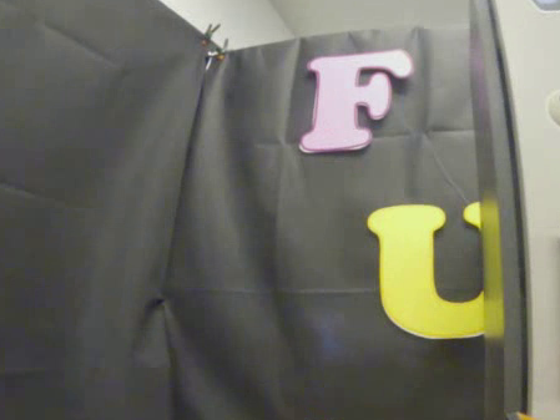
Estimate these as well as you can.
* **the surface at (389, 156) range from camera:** 95.1 cm.
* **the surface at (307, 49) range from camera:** 121.9 cm.
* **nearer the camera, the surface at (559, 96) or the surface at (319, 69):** The surface at (559, 96).
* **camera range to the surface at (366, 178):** 95.5 cm.
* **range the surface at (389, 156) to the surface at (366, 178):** 8.8 cm.
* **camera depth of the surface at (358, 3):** 273.7 cm.
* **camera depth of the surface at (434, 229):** 82.1 cm.
